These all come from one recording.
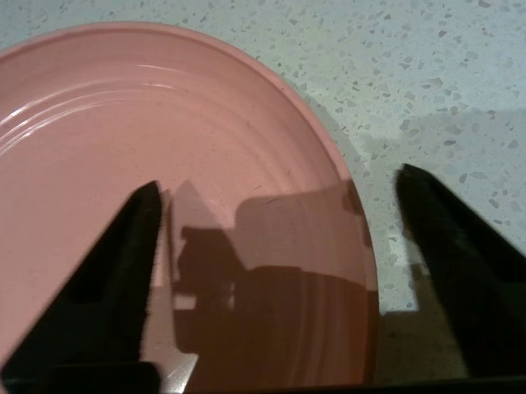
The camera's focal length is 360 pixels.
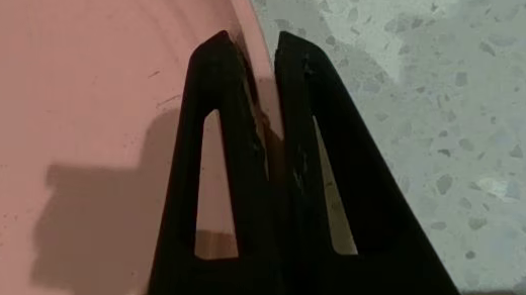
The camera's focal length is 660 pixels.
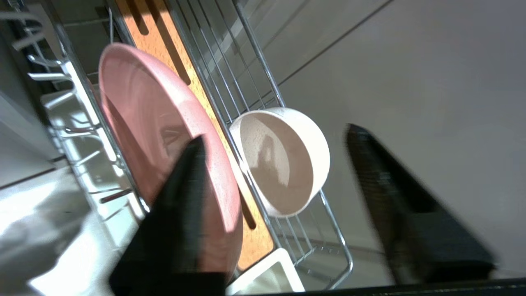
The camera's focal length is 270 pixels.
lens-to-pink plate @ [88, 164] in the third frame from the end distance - 148 mm.
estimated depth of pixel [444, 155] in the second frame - 140 mm.
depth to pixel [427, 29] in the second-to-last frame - 146 mm.
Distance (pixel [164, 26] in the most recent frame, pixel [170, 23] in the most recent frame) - 7 mm.
